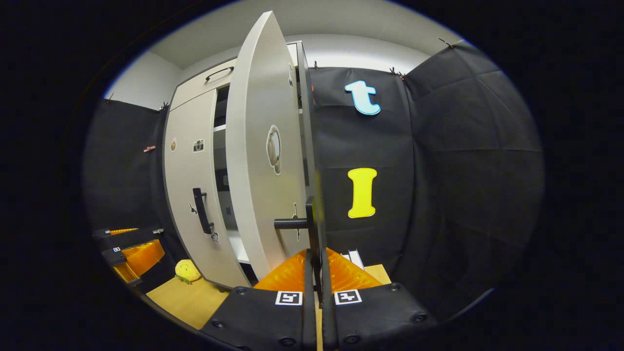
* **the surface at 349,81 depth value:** 75.5 centimeters
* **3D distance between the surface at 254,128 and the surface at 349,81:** 95.4 centimeters
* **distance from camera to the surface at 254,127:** 9.8 centimeters
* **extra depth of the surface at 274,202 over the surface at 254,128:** 3.1 centimeters
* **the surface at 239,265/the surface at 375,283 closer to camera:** the surface at 375,283
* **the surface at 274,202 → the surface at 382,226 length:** 85.2 centimeters
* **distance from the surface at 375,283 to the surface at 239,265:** 42.9 centimeters
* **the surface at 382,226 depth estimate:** 80.2 centimeters
